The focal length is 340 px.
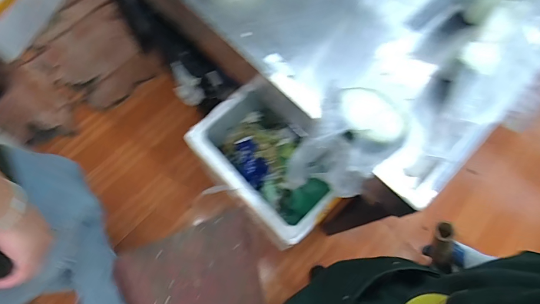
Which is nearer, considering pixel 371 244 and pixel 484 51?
pixel 484 51

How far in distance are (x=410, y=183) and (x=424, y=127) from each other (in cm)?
12.2

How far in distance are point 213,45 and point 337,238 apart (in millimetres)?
905

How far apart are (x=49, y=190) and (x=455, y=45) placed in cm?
93.7

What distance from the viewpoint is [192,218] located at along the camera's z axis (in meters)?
1.443

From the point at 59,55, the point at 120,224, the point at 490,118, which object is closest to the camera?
the point at 490,118

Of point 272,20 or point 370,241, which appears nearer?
point 272,20

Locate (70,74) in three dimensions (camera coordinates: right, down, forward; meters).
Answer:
(-0.897, -0.347, 1.511)

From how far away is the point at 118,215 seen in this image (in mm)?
1343

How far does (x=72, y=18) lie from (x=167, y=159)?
886mm

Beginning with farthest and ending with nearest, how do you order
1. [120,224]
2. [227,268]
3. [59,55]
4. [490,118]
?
[59,55], [120,224], [227,268], [490,118]

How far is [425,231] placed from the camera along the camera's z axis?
1.330 meters

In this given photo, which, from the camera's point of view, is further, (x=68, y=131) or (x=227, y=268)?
(x=68, y=131)

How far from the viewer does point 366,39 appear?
2.739 feet

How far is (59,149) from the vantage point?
1294 mm

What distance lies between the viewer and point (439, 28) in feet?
2.769

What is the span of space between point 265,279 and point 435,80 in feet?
2.851

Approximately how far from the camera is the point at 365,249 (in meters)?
1.335

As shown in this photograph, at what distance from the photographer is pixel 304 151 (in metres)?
0.651

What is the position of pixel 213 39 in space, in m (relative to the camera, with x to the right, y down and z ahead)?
(-0.125, -0.248, 0.745)

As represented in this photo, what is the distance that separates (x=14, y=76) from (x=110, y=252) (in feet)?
3.173

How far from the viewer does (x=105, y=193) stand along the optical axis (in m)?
1.333

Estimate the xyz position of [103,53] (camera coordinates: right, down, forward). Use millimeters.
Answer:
(-792, -466, 1606)
